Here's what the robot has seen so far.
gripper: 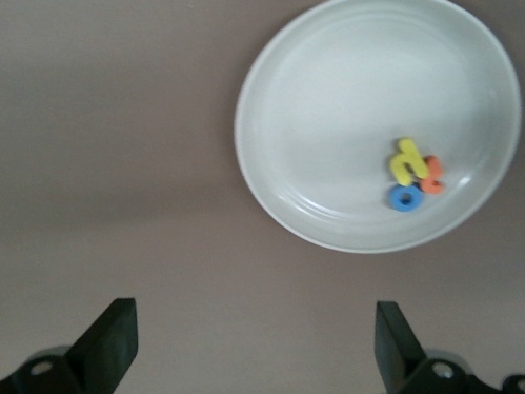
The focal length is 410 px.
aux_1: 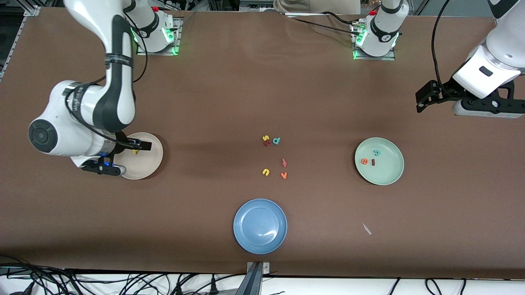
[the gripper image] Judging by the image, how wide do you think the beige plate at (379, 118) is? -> 20 centimetres
